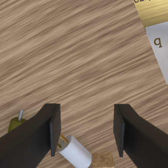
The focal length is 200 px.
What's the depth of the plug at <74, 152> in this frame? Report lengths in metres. It's 0.259 metres away.
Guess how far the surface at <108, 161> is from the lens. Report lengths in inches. That's 10.8 inches.
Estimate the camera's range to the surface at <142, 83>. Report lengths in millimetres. Estimated at 259 millimetres.
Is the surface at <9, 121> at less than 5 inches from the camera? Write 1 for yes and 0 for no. 0
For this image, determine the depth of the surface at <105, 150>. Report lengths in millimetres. 290 millimetres or so.
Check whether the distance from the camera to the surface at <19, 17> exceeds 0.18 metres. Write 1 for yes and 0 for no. 1
